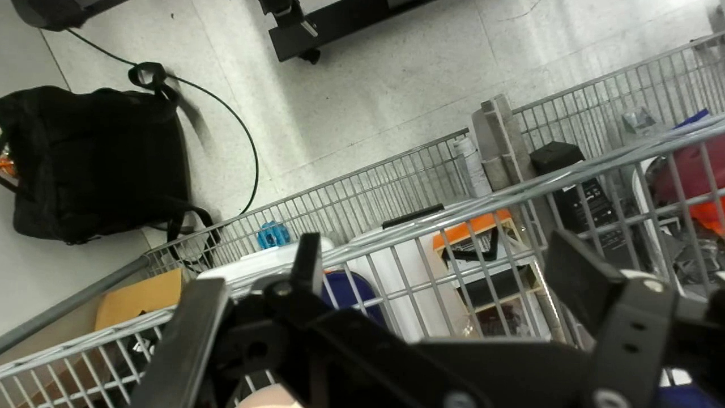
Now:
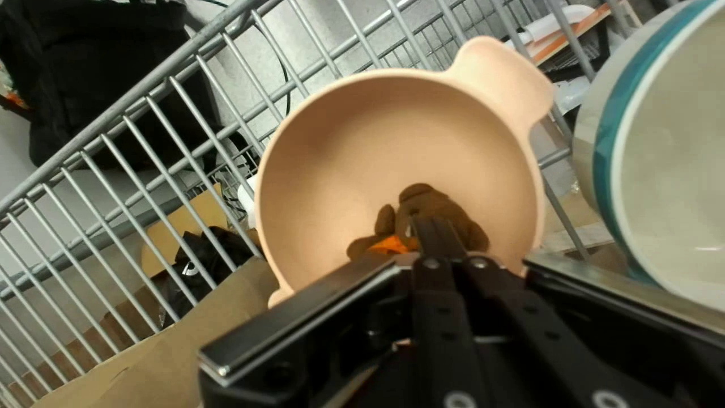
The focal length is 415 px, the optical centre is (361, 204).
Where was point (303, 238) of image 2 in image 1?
out of view
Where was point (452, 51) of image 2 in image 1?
[398, 185]
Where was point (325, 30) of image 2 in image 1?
[297, 136]
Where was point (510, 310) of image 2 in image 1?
on the gripper
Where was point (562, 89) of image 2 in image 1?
[462, 264]
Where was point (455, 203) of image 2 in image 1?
out of view
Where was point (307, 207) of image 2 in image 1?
out of view
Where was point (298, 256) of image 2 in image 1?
out of view
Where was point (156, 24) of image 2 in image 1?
[151, 119]
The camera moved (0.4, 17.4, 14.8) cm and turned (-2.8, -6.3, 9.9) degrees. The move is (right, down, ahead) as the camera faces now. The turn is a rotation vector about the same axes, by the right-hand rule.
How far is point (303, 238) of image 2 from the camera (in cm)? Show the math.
Same point in image 1: out of view, so can't triangulate
Depth by eye ≈ 19.9 cm
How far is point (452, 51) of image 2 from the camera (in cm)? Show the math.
Same point in image 1: (398, 185)
Lens distortion: small
With the camera's turn undone = (398, 185) rotated by (2.8, 6.3, -9.9) degrees = (439, 154)
Parallax in y = 154 - 51 = 103 px
Pixels from centre = 154 - 204 = -50 px
Depth = (focal length × move down - pixels from centre × move ahead) / parallax = (415 × 17.4 - (-50) × 14.8) / 103 = (7221 - (-740)) / 103 = 7961 / 103 = 77.3 cm
